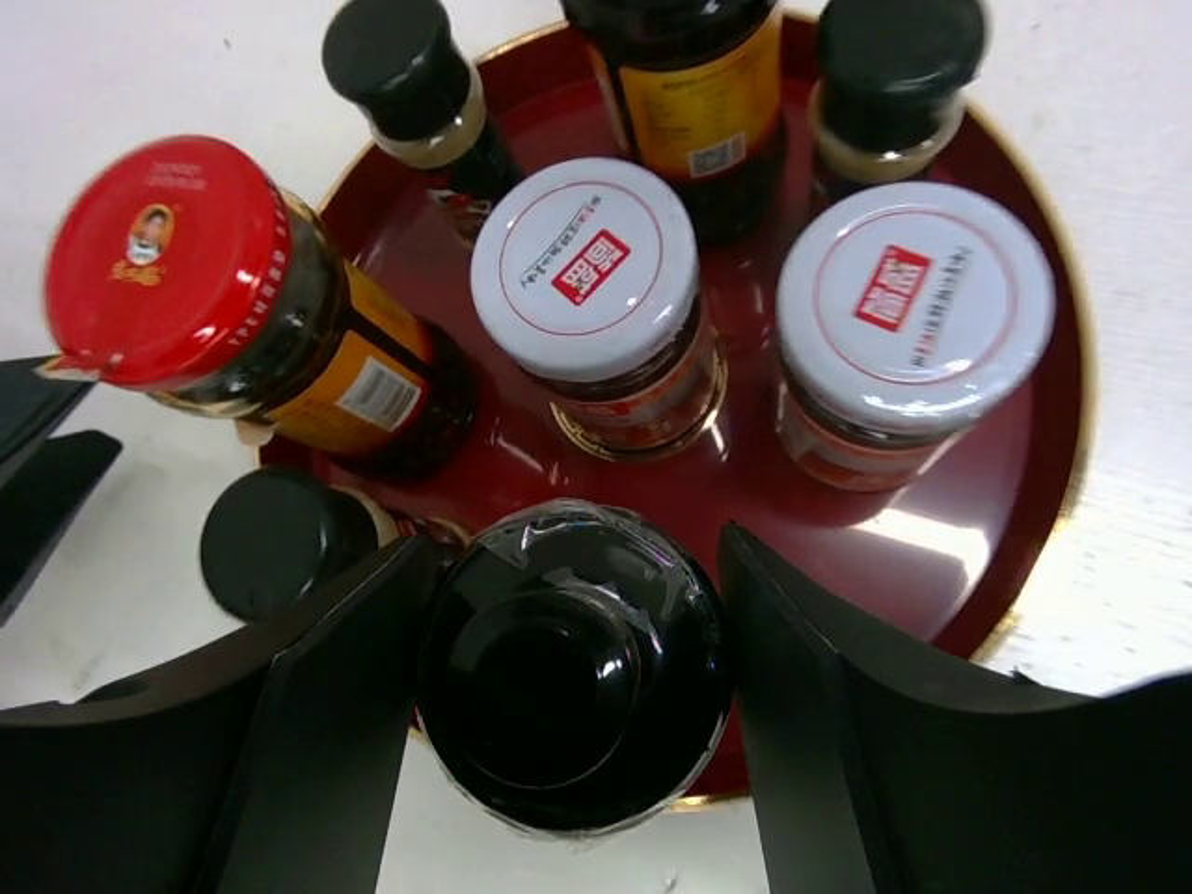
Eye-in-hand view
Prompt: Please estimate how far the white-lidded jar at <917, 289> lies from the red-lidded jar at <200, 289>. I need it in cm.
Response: Approximately 16.7 cm

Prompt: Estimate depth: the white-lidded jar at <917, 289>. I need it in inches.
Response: Approximately 6.8 in

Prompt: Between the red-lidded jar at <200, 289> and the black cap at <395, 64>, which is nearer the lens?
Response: The red-lidded jar

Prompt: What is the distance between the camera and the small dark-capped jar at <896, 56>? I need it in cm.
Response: Approximately 17.8 cm

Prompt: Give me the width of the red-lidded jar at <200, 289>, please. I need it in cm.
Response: Approximately 5.9 cm

